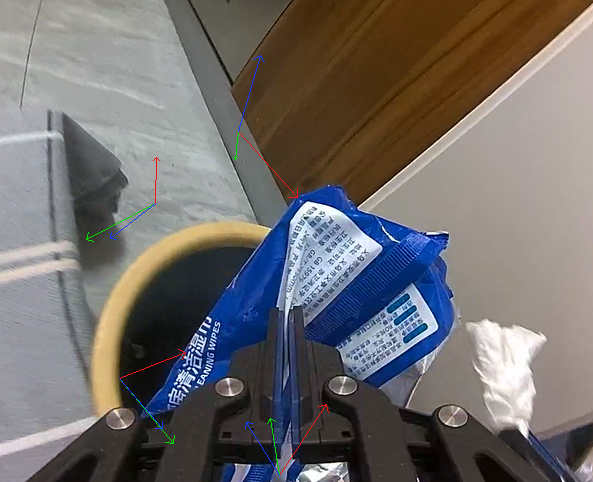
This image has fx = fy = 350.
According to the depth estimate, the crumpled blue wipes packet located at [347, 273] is 4.9 inches from the camera.
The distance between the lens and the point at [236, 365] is 3.5 inches.
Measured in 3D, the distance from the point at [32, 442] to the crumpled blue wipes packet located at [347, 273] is 8.5 inches.
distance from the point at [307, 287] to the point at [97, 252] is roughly 17.7 inches
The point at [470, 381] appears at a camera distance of 11.5 inches.
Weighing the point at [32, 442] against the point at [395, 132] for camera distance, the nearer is the point at [32, 442].
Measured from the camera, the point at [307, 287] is 5.0 inches away.
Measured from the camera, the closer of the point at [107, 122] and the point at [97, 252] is the point at [97, 252].
